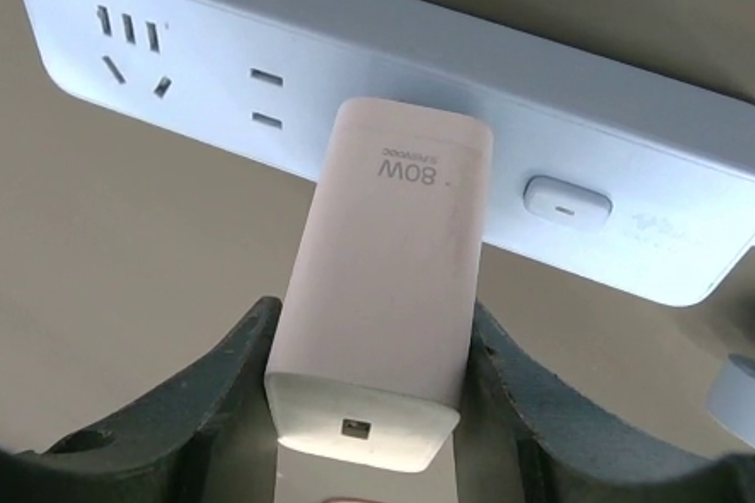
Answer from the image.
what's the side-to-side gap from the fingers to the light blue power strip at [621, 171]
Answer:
Right by 5.1 cm
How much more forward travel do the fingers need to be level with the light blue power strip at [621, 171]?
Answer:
1.2 cm
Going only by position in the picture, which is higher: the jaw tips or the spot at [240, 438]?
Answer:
The jaw tips
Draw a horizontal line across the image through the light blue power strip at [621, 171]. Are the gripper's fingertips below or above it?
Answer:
Below
